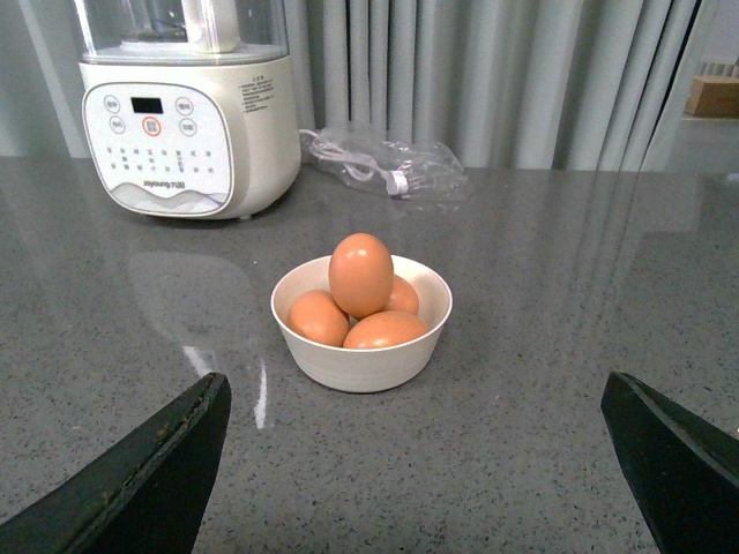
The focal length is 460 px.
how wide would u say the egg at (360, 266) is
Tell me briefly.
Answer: Maybe 4.0 cm.
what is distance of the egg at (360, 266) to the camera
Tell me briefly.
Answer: About 27.9 cm from the camera.
